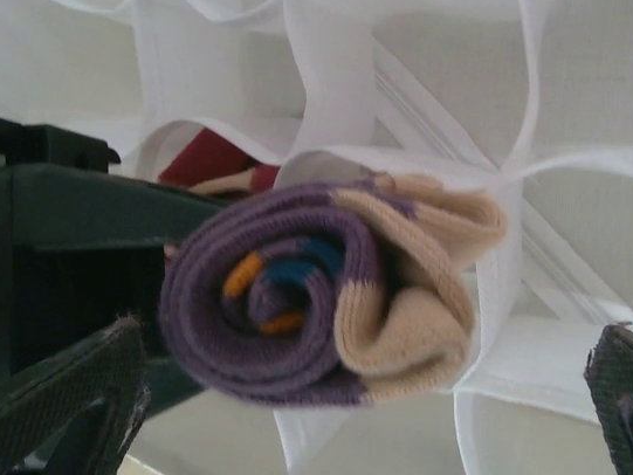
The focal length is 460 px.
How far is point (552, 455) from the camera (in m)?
0.224
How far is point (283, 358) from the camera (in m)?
0.089
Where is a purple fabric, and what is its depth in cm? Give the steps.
Pixel: (212, 339)
Endpoints: (253, 401), (287, 188)
Span in the image = sqrt((287 - 253)**2 + (401 - 188)**2) = 216 px
Real span ~ 4.4 cm
Distance from the camera = focal length * real span / span in the image = 460 * 4.4 / 216 = 9.4 cm
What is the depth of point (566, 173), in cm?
20.2
